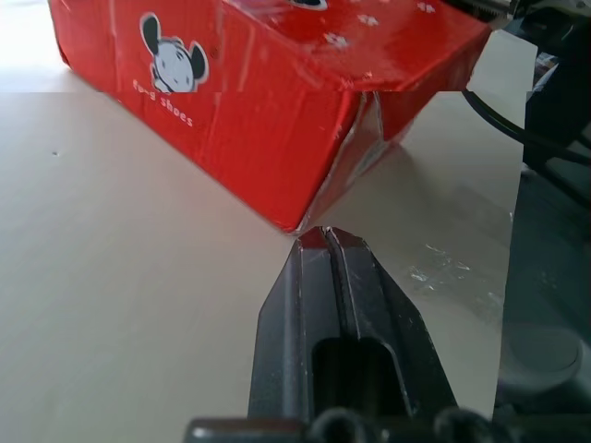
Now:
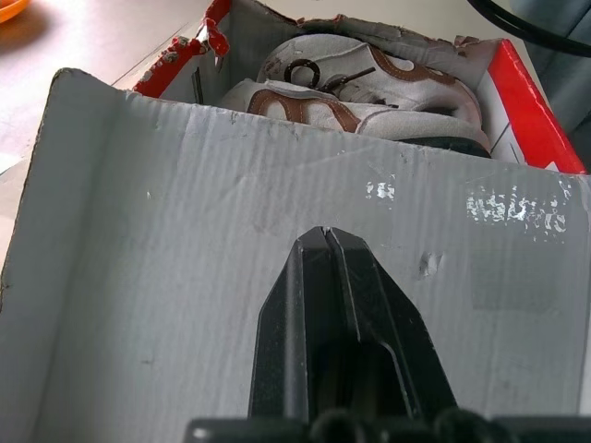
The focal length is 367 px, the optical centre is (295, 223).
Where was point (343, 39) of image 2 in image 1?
out of view
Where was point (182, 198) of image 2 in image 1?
out of view
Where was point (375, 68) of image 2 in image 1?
out of view
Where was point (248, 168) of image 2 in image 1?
out of view
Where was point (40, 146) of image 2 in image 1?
out of view
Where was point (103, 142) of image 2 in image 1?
out of view
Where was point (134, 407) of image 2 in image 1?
out of view
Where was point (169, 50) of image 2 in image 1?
out of view
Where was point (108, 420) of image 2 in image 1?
out of view
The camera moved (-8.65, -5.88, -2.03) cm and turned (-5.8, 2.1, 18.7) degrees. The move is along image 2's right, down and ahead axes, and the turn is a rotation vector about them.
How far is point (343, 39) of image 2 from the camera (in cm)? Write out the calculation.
Match in image 1: out of view, so can't triangulate
Depth ≈ 19.3 cm
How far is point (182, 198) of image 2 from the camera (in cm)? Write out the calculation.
Match in image 1: out of view, so can't triangulate
Depth ≈ 12.2 cm
